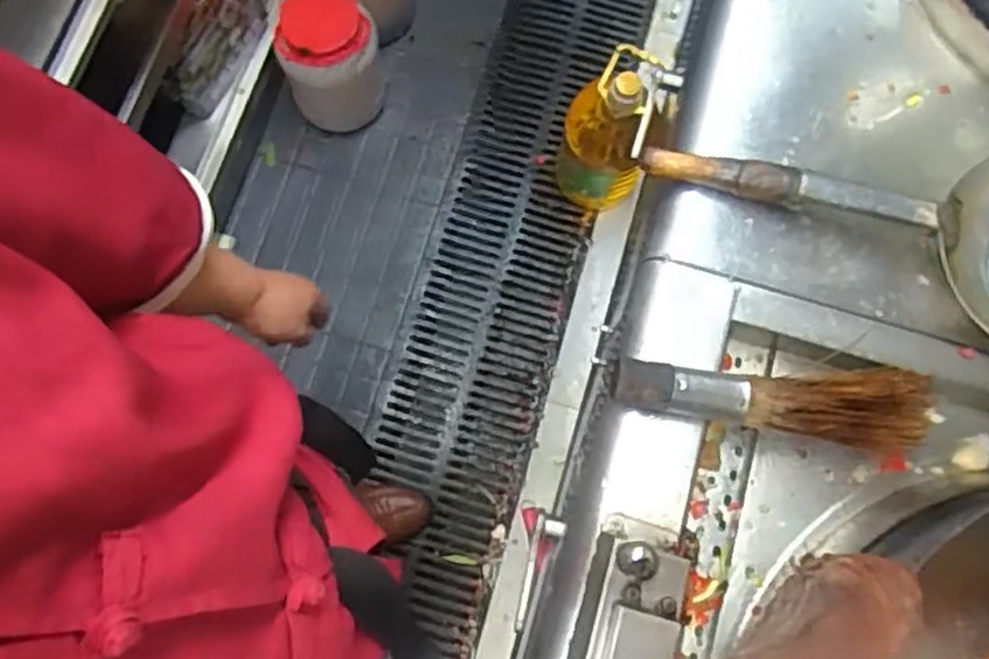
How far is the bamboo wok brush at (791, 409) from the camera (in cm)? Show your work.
Opposite edges: (613, 399), (931, 409)
True size parallel to the image plane ≈ 25.7 cm
Apparent size = sqrt((931 - 613)^2 + (409 - 399)^2) = 318 px
Focal length ≈ 800 px
Distance = focal length * true size / apparent size = 800 * 25.7 / 318 = 64.7 cm
